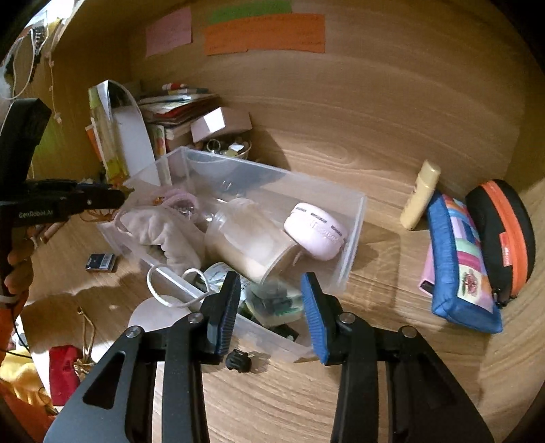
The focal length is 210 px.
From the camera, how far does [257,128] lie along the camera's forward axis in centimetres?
32.7

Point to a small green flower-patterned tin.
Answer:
(272, 303)

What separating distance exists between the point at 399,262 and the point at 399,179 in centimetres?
13.0

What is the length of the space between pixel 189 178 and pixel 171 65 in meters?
0.259

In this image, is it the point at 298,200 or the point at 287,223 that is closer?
the point at 287,223

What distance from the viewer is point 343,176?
0.313 meters

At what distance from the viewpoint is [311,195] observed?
22.1 cm

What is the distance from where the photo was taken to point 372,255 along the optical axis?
23.0 cm

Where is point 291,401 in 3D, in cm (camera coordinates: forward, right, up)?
(12.3, 1.8, -13.8)

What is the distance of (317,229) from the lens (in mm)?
179

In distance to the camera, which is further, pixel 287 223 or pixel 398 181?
pixel 398 181

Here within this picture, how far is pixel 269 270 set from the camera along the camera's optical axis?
162 millimetres

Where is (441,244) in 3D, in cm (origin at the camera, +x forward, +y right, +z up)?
(17.0, 18.5, -1.9)

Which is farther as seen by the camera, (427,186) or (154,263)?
(427,186)

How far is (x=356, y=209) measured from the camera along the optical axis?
202 millimetres

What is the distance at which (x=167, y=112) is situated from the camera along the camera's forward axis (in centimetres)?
24.6

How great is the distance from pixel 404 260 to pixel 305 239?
0.476ft

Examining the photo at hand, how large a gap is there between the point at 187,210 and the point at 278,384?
0.216 m
